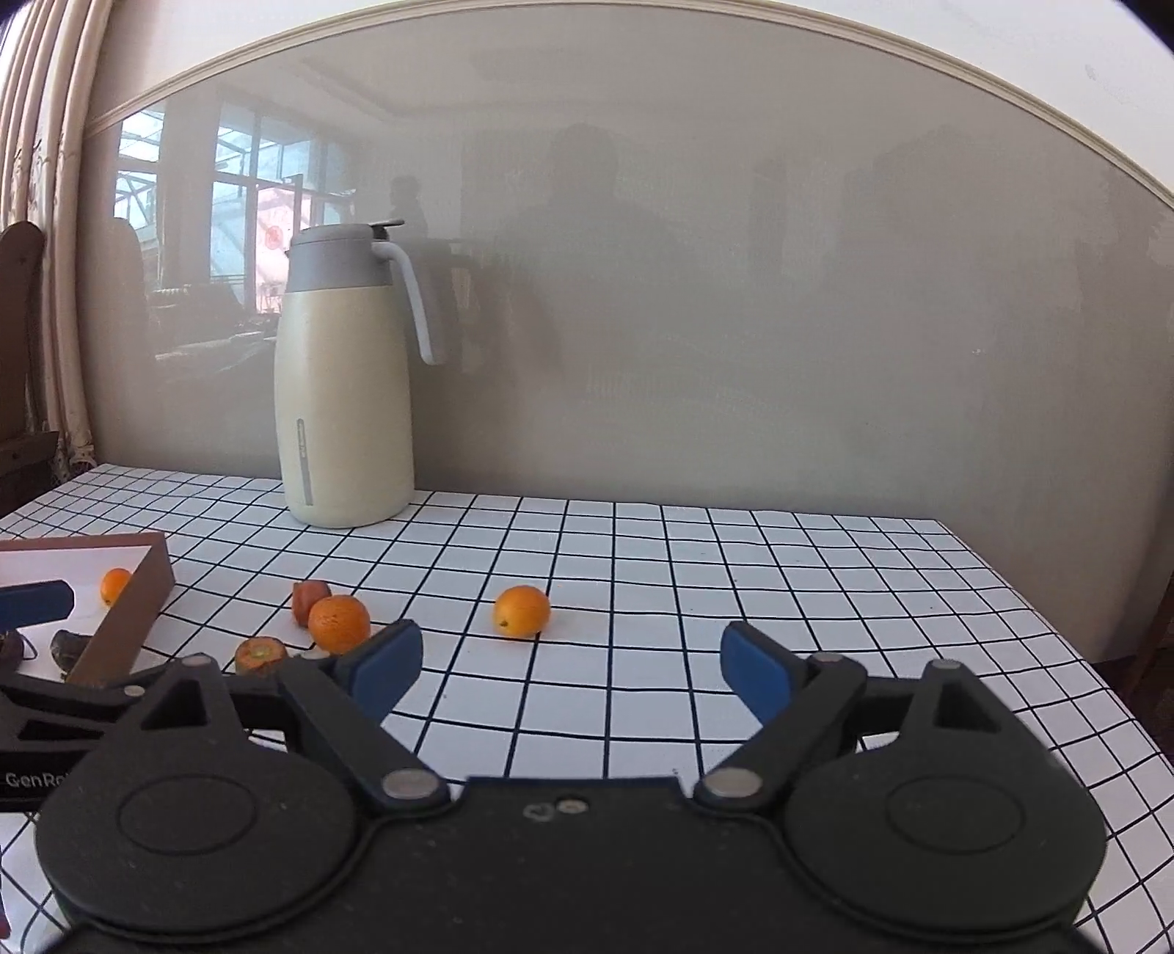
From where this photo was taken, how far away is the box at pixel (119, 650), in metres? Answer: That's 0.245 m.
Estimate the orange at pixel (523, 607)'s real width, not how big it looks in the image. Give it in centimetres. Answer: It measures about 3.5 cm.
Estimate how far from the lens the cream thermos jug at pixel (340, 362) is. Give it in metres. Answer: About 0.422 m from the camera.
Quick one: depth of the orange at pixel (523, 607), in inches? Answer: Approximately 12.9 in.
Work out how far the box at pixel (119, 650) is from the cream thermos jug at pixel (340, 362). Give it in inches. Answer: Best guess: 11.3 in.
